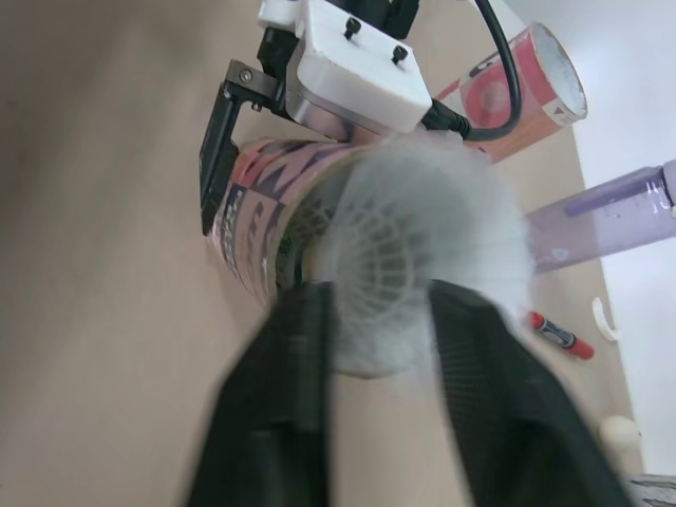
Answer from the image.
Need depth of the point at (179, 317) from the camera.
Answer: I'd say 20.7 centimetres.
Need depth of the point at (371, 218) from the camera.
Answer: I'd say 12.7 centimetres.
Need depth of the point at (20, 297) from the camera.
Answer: I'd say 16.9 centimetres.
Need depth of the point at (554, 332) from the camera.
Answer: I'd say 43.0 centimetres.
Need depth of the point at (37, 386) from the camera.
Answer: I'd say 16.4 centimetres.
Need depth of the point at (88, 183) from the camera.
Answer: I'd say 20.0 centimetres.
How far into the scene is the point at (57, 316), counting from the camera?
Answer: I'd say 17.5 centimetres.
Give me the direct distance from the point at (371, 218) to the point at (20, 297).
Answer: That's roughly 14.9 centimetres.
